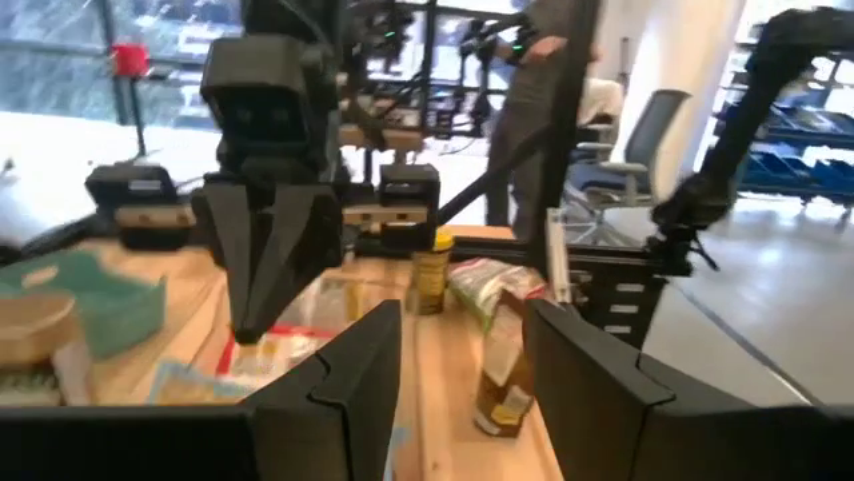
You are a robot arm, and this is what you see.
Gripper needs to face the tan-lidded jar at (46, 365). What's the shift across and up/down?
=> Left by 28.5 cm, down by 13.0 cm
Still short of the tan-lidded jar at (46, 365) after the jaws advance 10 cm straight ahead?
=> Yes
